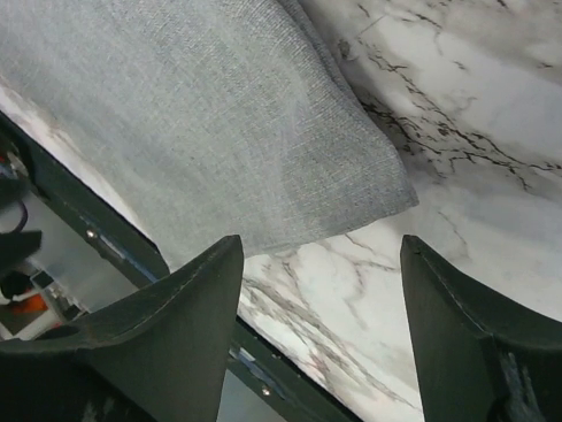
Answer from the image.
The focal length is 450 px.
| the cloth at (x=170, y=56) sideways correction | 6.8 cm to the left |
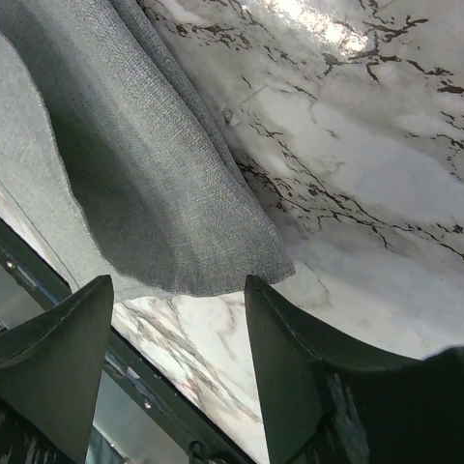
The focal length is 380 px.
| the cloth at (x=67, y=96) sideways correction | 5.4 cm to the left |
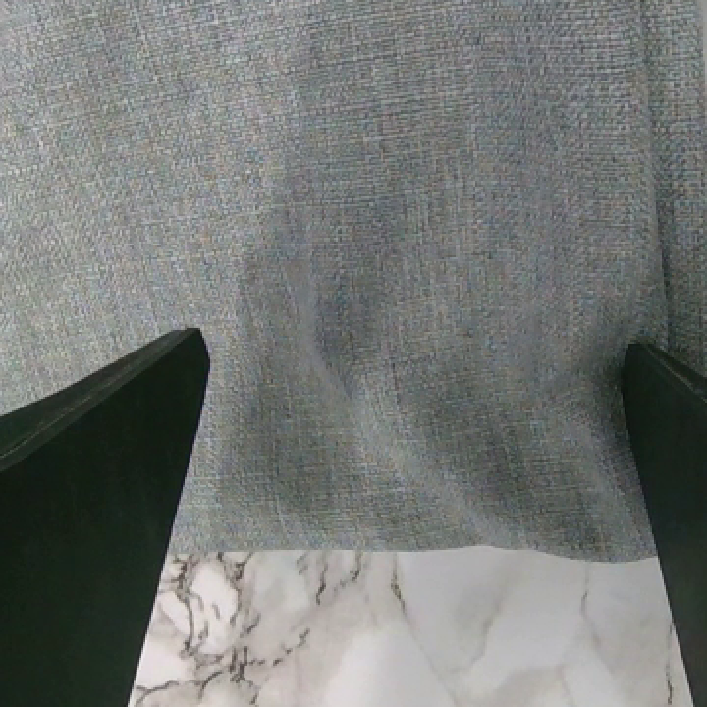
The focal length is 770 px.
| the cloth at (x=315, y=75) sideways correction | 1.7 cm to the left |
